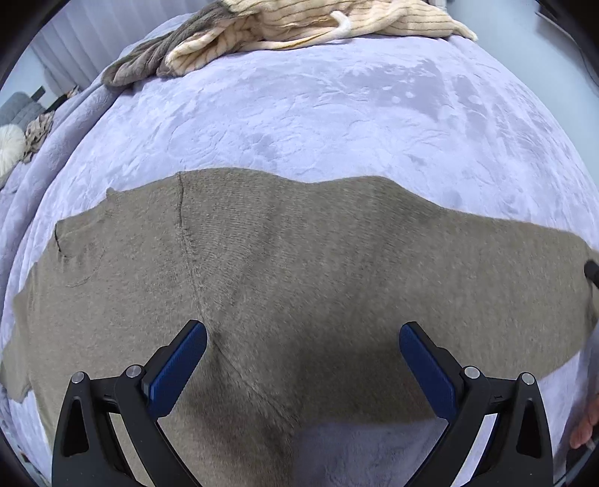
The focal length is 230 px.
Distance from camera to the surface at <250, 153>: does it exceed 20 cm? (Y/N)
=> N.
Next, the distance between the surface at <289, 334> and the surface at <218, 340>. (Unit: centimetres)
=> 4
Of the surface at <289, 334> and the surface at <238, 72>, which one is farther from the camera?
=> surface at <238, 72>
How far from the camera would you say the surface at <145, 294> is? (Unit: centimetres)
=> 14
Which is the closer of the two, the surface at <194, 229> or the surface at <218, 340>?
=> surface at <218, 340>
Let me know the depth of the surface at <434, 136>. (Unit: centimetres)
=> 16
